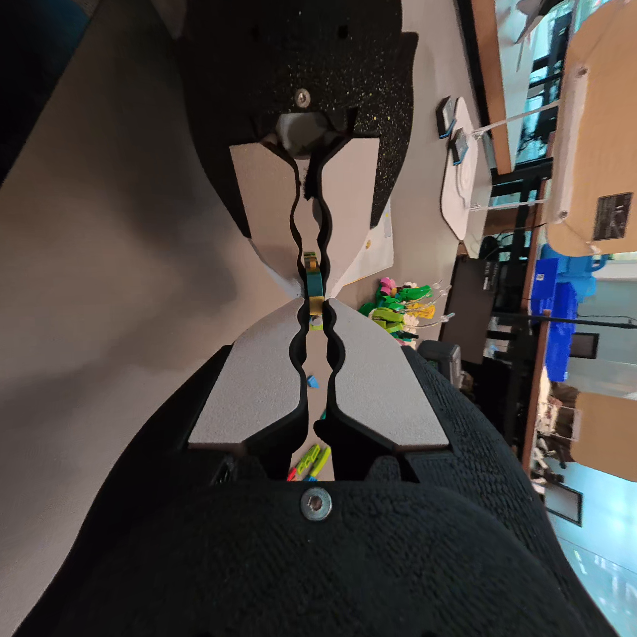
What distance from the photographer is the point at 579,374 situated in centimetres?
294.8

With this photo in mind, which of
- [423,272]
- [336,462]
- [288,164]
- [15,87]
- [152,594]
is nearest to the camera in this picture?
[152,594]

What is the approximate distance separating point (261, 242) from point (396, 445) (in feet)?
0.368

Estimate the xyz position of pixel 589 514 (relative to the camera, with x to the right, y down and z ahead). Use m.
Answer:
(2.638, 1.914, 2.606)

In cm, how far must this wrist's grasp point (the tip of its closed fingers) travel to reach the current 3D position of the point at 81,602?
12.1

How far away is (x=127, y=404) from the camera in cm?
15.2

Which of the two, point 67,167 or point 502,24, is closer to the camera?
point 67,167

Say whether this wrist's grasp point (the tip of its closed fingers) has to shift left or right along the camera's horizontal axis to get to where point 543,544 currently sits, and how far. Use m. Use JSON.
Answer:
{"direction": "right", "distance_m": 0.041}

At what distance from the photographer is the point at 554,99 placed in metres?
1.867

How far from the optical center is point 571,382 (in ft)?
9.716

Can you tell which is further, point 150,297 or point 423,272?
point 423,272

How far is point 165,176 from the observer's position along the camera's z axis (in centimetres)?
15.5

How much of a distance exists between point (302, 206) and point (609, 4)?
52.1 centimetres

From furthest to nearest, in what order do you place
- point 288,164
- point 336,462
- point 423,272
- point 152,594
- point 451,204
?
1. point 451,204
2. point 423,272
3. point 336,462
4. point 288,164
5. point 152,594

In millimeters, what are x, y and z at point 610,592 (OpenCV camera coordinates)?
(2639, 2469, 2412)

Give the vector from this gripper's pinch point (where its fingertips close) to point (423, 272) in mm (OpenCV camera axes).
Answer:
(180, -70, 312)

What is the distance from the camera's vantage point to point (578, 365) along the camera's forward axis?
2972 millimetres

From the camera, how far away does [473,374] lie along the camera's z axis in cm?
182.9

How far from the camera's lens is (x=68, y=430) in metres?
0.134

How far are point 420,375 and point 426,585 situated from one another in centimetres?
5.1

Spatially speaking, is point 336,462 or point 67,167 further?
point 336,462

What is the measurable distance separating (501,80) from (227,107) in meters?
0.699

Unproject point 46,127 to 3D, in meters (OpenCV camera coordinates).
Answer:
(-0.120, -0.084, 0.118)

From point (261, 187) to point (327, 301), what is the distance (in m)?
0.060

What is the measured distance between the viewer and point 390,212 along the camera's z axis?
13.86 inches

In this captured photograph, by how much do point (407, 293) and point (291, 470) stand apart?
0.243m

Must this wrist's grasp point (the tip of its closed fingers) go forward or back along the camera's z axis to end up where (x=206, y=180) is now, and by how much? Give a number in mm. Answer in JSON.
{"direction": "forward", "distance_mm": 28}
